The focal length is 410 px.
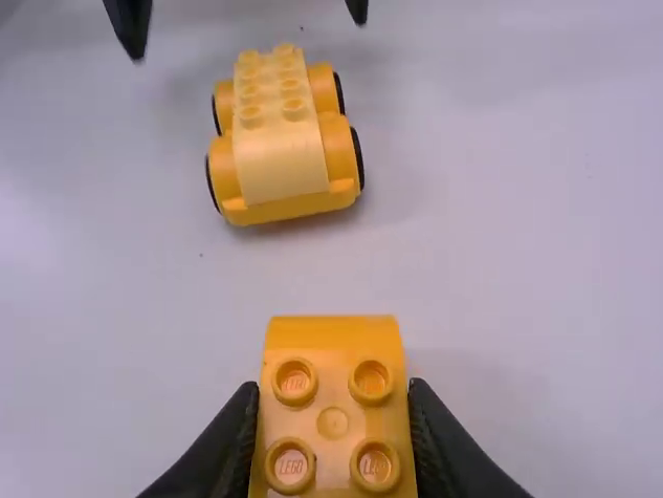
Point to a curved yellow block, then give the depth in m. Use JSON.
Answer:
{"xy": [332, 417], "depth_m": 0.087}

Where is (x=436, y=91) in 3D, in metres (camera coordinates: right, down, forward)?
(0.057, -0.086, 0.224)

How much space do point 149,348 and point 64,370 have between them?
0.097ft

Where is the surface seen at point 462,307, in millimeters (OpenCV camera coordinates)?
(44, 20, 138)

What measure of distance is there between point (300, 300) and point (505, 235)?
81 millimetres

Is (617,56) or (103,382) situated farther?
(617,56)

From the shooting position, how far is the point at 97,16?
1.200 ft

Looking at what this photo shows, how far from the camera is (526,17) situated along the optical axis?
27.1cm

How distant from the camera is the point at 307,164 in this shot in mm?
147

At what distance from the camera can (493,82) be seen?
0.224 m

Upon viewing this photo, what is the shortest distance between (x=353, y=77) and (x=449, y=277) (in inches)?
5.97

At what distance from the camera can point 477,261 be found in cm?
14.9

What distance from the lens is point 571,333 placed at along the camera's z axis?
127 millimetres

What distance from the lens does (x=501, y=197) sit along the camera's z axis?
0.168 metres

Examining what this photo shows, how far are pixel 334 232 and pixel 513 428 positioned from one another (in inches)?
3.64

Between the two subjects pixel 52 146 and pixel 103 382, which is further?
pixel 52 146

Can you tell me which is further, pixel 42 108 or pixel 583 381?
pixel 42 108

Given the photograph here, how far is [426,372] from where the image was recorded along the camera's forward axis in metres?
0.125
